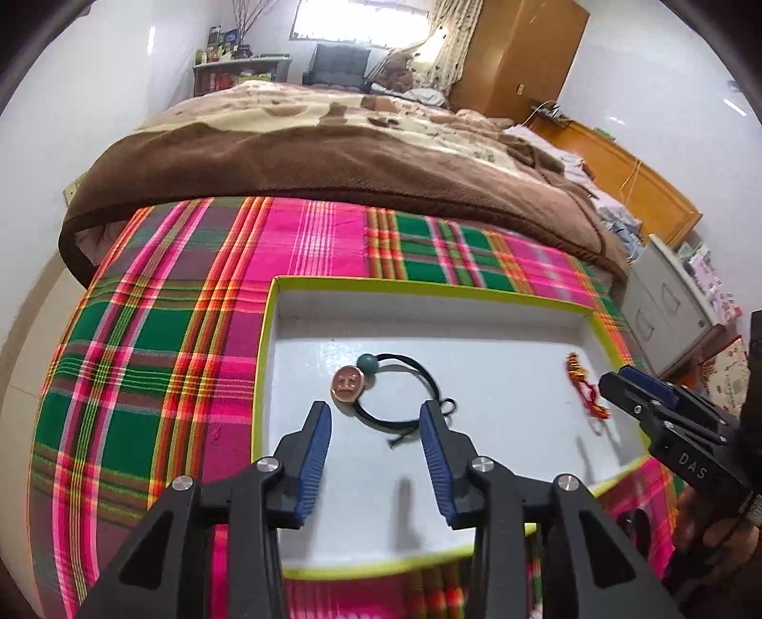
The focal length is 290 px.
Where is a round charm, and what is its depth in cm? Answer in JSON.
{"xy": [347, 383], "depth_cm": 15.8}
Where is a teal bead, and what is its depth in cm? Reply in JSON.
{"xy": [366, 362], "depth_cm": 16.5}
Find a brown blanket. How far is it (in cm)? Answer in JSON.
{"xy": [257, 138], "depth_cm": 48.1}
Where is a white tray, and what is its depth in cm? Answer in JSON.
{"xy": [493, 349], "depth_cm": 20.8}
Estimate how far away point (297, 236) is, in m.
0.240
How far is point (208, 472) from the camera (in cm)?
11.8
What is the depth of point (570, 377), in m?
0.209
